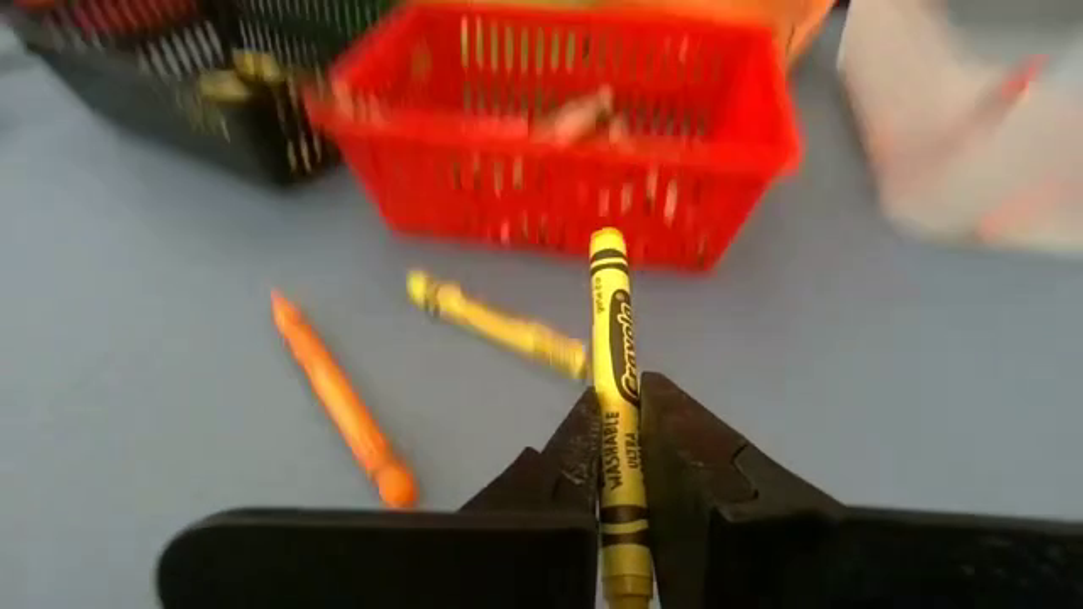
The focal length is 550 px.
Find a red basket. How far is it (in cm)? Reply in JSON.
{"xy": [464, 68], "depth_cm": 25.4}
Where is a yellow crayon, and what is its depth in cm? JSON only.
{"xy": [621, 513], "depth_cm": 8.1}
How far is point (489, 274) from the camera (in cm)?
20.3
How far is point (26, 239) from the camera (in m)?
0.21
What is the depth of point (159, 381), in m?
0.17
